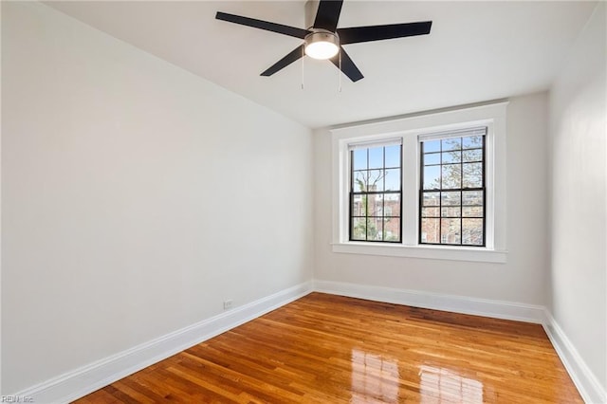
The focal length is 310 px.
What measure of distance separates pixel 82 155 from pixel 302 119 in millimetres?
3002

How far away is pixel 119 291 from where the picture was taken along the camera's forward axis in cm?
247

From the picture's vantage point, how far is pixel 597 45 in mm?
2111

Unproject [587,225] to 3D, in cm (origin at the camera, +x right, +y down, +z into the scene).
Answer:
(206, 17, 226)

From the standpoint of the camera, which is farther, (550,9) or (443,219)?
(443,219)

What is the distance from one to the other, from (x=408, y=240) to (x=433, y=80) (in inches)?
86.0

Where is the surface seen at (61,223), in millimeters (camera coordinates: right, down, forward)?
(-1678, 148, 2152)

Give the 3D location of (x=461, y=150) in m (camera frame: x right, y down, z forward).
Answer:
(2.16, -0.71, 4.24)

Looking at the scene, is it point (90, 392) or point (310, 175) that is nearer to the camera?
point (90, 392)

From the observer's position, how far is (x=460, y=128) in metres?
4.14

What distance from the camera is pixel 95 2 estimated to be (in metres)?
2.05

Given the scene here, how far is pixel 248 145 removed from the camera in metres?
3.82

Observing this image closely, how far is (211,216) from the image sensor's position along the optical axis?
330 cm

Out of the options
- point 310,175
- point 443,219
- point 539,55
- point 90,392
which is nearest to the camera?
point 90,392

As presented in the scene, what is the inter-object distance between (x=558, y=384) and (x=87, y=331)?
3507 millimetres

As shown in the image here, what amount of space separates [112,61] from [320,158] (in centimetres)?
323

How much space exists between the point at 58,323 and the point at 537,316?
183 inches

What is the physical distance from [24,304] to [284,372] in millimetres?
1854

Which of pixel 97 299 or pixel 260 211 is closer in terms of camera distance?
pixel 97 299

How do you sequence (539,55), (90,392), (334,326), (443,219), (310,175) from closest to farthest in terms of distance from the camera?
(90,392), (539,55), (334,326), (443,219), (310,175)

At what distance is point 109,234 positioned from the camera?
242cm

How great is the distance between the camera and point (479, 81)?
3229 mm

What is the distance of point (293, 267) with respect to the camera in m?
4.65
